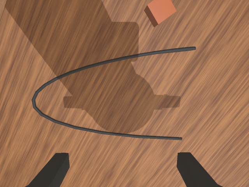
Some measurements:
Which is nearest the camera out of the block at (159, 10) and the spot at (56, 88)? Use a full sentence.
Looking at the block at (159, 10) and the spot at (56, 88), the camera sits closer to the block at (159, 10).

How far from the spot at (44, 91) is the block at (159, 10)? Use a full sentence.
The 3D distance between the block at (159, 10) and the spot at (44, 91) comes to 0.233 m.

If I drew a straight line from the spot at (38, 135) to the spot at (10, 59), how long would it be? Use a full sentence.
The actual distance between the spot at (38, 135) and the spot at (10, 59) is close to 0.149 m.

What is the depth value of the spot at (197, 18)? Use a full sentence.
As far as I can tell, the spot at (197, 18) is 0.244 m from the camera.

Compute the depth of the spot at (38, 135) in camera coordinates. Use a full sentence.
Relative to the camera, the spot at (38, 135) sits at a depth of 0.297 m.

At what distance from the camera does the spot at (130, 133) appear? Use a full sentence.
In this image, the depth of the spot at (130, 133) is roughly 0.300 m.

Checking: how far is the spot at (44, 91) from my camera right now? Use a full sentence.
In camera coordinates, the spot at (44, 91) has a depth of 0.272 m.

